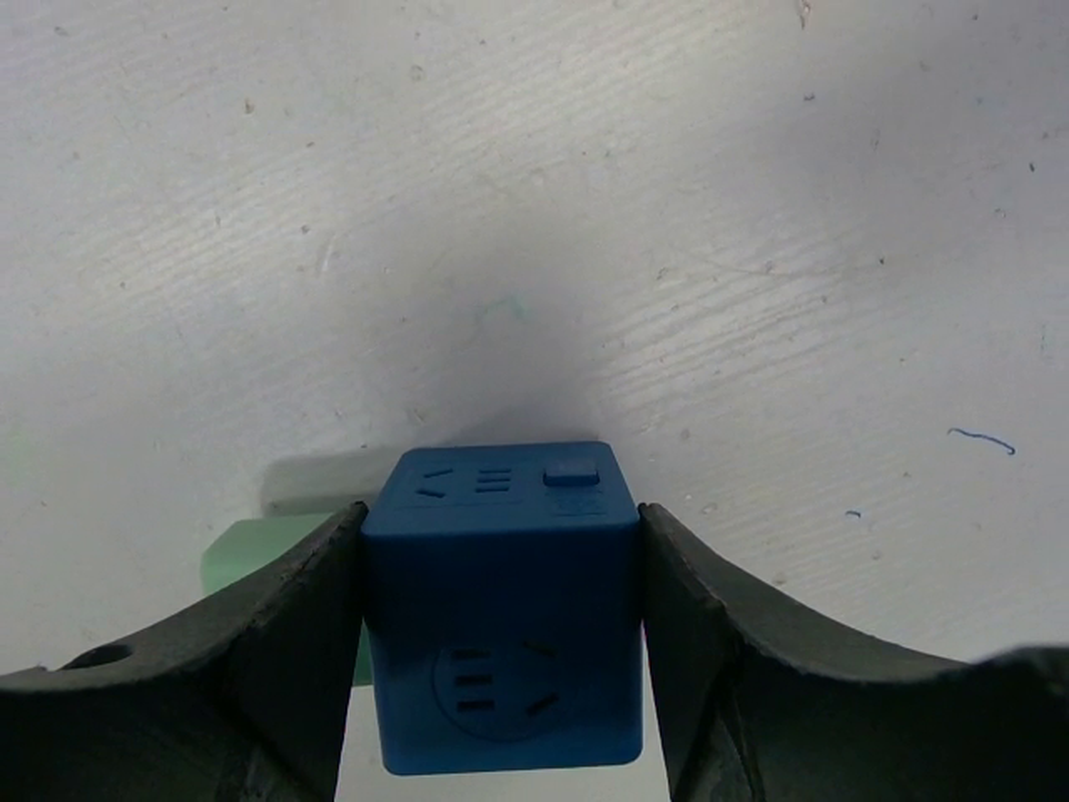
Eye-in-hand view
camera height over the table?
Around 17.7 centimetres.
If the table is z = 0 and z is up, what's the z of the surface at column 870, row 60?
Around 0.0 centimetres.
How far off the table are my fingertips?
Around 4.1 centimetres.
